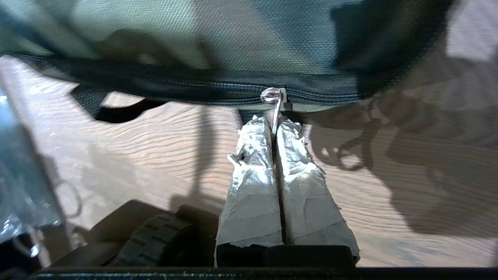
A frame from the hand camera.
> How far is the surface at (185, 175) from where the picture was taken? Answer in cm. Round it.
39 centimetres
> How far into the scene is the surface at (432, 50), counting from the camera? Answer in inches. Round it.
9 inches
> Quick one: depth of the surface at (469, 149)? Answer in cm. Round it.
25 centimetres
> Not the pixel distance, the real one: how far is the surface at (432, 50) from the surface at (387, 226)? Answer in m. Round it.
0.21 metres
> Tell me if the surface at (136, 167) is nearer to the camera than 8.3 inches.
Nope
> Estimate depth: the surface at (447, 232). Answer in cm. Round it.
29 centimetres
